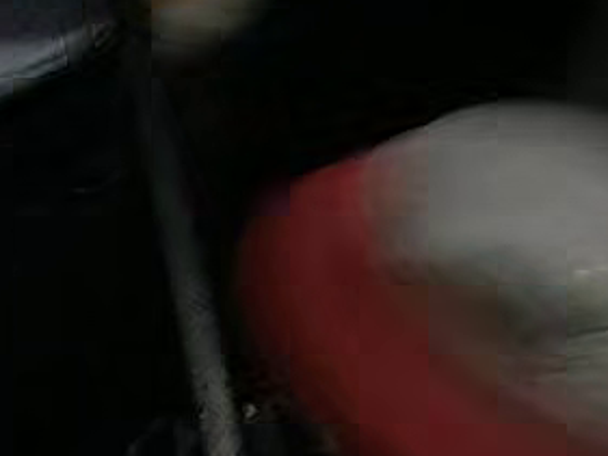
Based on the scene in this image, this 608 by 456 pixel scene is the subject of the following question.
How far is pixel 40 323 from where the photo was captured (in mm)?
272

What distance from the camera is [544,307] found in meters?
0.308

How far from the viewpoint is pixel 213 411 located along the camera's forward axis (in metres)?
0.096

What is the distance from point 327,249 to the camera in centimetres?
31.1

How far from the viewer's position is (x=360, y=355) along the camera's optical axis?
28.0 cm

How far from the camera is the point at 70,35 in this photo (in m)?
0.381

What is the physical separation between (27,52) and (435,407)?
222mm

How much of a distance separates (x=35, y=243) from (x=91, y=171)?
52 mm

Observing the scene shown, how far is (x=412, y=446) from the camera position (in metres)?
0.259

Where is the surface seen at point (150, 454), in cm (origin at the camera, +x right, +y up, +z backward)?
(-1.6, -2.3, -8.8)

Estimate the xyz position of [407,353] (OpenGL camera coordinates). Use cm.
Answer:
(3.2, -4.0, -28.8)

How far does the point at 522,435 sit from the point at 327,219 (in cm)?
9.9

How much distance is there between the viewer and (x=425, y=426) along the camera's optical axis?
267 mm

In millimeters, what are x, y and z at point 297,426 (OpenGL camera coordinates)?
(-1, -22, -95)

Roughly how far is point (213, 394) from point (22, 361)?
0.574ft

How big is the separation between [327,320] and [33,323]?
0.094 metres

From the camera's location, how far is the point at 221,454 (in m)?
0.091
